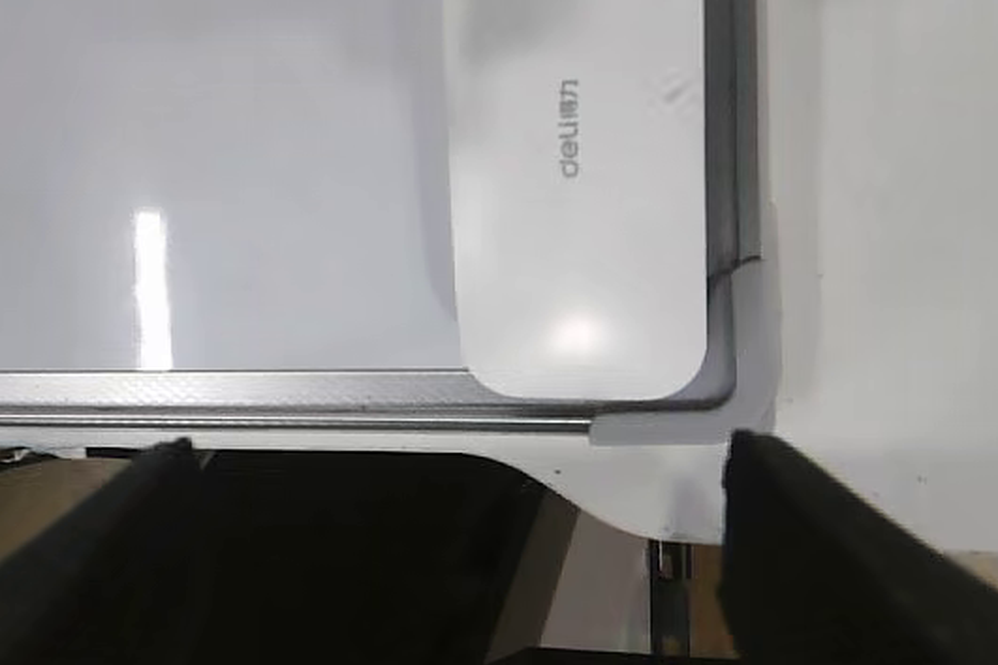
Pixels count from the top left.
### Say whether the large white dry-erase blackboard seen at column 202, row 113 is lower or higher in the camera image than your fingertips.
higher

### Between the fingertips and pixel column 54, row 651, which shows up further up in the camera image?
the fingertips

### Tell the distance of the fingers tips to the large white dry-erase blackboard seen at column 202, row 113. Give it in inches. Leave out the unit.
7.6

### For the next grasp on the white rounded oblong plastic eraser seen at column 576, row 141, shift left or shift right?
right

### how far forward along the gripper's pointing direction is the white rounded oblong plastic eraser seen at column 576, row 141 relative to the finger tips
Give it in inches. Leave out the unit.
4.5

